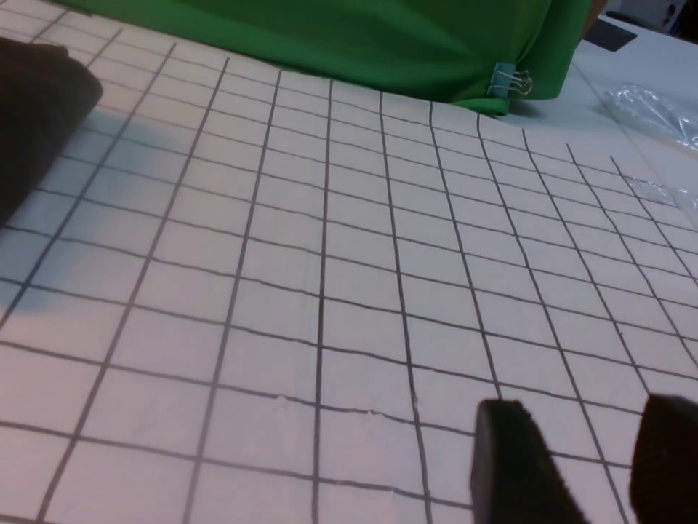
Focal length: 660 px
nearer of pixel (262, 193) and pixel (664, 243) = pixel (262, 193)
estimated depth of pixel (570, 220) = 53.2 cm
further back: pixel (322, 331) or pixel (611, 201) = pixel (611, 201)
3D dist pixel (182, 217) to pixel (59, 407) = 15.6 cm
